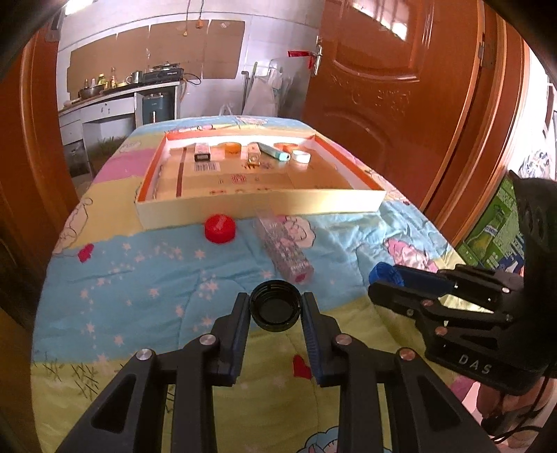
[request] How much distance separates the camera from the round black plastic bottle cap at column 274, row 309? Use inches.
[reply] 4.7 in
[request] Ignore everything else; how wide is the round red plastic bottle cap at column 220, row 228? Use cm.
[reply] 2.9 cm
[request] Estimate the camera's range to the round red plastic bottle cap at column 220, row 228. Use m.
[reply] 0.188 m
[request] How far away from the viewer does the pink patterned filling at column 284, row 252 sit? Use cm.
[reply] 17.2 cm
